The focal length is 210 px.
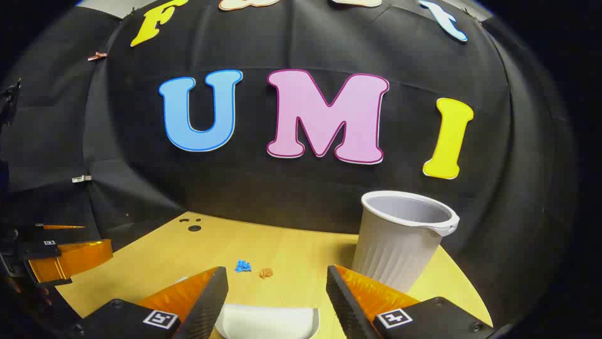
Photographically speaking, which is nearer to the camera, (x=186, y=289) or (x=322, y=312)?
(x=186, y=289)

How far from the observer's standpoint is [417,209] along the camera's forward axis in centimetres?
46.7

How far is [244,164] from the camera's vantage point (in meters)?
0.693

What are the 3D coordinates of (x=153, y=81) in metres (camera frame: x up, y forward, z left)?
(0.449, 0.619, 0.612)

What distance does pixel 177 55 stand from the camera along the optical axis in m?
0.589

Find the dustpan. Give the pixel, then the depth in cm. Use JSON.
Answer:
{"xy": [268, 329], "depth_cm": 26.1}

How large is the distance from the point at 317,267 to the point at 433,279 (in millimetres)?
362

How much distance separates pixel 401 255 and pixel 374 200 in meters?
0.196

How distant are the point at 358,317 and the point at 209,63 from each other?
0.828 m

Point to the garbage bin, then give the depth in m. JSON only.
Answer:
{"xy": [399, 237], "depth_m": 0.311}

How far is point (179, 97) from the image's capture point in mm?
627

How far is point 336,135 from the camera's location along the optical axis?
0.634m

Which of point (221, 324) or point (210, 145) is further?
point (210, 145)

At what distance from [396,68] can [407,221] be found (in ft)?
1.875

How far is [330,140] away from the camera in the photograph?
638 mm

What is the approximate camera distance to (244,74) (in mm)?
609

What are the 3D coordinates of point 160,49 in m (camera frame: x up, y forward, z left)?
(0.637, 0.578, 0.593)

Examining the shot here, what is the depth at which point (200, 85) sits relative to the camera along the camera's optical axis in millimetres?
622

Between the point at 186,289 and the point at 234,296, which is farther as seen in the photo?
the point at 234,296
